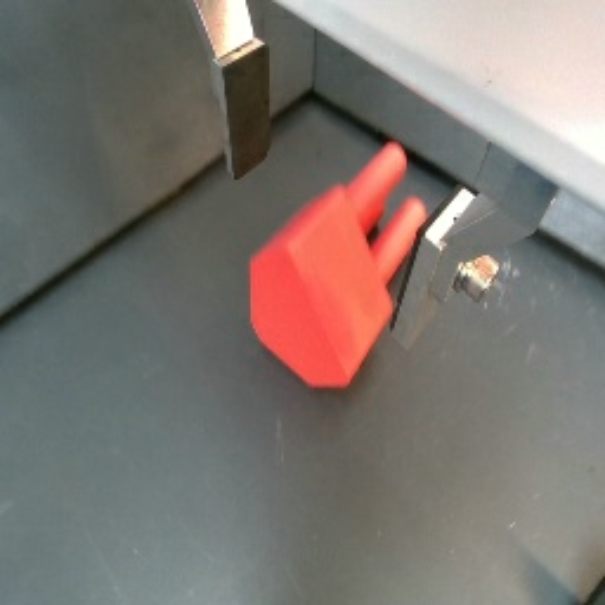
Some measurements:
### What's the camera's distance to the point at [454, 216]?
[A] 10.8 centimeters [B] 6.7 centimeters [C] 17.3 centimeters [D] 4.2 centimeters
A

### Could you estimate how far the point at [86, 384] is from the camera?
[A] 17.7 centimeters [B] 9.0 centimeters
A

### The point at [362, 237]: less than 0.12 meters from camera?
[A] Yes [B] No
B

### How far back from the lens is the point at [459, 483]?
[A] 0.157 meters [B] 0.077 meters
A

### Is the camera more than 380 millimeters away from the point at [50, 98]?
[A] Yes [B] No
B

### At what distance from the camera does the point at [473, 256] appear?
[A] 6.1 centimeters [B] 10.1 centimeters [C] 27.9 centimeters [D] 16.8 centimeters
B

